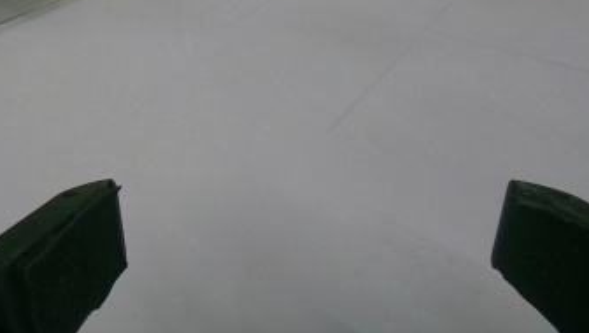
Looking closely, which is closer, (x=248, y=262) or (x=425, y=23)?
(x=248, y=262)

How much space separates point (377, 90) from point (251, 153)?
86 millimetres

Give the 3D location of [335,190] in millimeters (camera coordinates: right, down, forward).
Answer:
(18, 10, 167)

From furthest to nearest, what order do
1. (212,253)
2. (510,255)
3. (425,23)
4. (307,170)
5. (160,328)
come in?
(425,23) > (307,170) > (212,253) > (160,328) > (510,255)

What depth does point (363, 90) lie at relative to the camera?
22.0 cm

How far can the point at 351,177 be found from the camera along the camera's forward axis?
173 mm

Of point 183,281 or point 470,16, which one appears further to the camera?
point 470,16

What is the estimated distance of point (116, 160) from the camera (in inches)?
6.97

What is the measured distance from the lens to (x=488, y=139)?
7.61 inches

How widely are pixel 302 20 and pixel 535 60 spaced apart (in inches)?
6.09

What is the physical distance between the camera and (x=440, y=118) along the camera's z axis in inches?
8.05

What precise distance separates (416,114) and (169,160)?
12.9 centimetres

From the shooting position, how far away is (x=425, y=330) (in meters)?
0.12

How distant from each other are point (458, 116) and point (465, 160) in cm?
3.4

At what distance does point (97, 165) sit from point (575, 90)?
0.855 ft

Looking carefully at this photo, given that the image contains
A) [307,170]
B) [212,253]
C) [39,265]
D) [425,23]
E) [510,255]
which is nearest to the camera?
[39,265]

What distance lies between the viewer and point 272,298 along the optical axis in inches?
5.14

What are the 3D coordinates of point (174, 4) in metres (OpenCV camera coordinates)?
(-0.095, -0.127, 0.299)

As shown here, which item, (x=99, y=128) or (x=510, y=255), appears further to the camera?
(x=99, y=128)

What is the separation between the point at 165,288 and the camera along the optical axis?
0.13m

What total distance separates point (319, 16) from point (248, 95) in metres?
0.11

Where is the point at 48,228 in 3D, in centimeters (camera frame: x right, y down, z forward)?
(-4.3, 1.1, 6.4)

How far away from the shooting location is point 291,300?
13.1 cm
